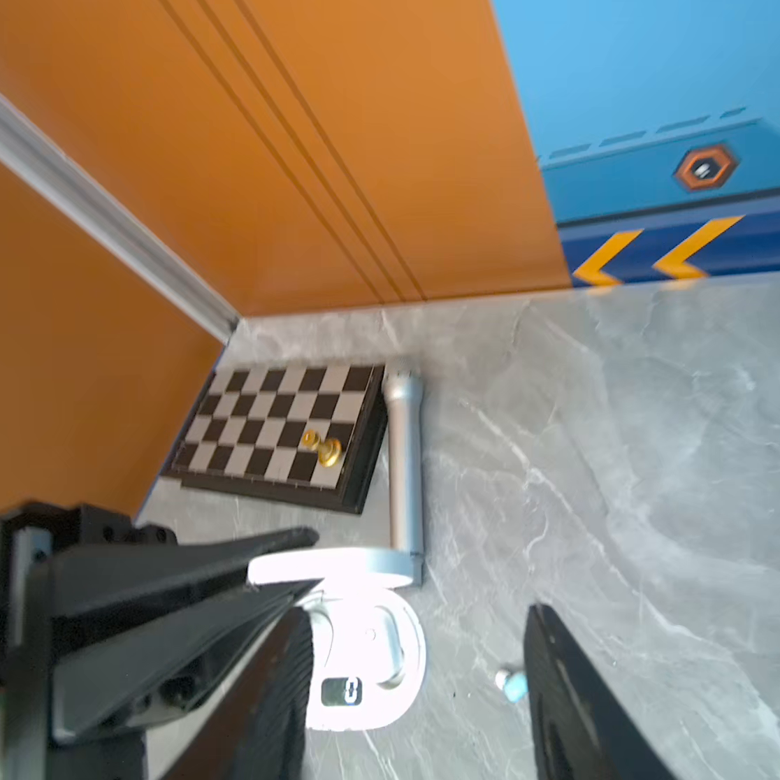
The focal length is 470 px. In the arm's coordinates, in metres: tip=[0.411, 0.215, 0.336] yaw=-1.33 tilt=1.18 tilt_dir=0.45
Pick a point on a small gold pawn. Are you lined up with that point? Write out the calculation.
Small gold pawn: at (321, 449)
Where the gripper would land if it went straight down: (623, 710)
Error right in the image ≈ -0.239 m
Error up in the image ≈ 0.216 m
Image right, in the arm's axes = (cos(yaw), sin(yaw)) = (cos(-1.33), sin(-1.33)) = (0.238, -0.971)
Image up, in the arm's axes = (-sin(yaw), cos(yaw)) = (0.971, 0.238)
Move = error right * image right + error up * image up = -0.239 * (0.238, -0.971) + 0.216 * (0.971, 0.238) = (0.153, 0.283) m
New position = tip + move = (0.411, 0.215) + (0.153, 0.283) = (0.564, 0.498) m
Length of the move = sqrt(0.153^2 + 0.283^2) = 0.322 m
Lined up (within 0.02 m)? 0.322 >= 0.02, so no
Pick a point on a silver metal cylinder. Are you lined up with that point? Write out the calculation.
Silver metal cylinder: at (405, 463)
Where the gripper would land if it went straight down: (623, 710)
Error right in the image ≈ -0.157 m
Error up in the image ≈ 0.197 m
Image right, in the arm's axes = (cos(yaw), sin(yaw)) = (cos(-1.33), sin(-1.33)) = (0.238, -0.971)
Image up, in the arm's axes = (-sin(yaw), cos(yaw)) = (0.971, 0.238)
Move = error right * image right + error up * image up = -0.157 * (0.238, -0.971) + 0.197 * (0.971, 0.238) = (0.154, 0.199) m
New position = tip + move = (0.411, 0.215) + (0.154, 0.199) = (0.565, 0.414) m
Length of the move = sqrt(0.154^2 + 0.199^2) = 0.252 m
Lined up (within 0.02 m)? 0.252 >= 0.02, so no
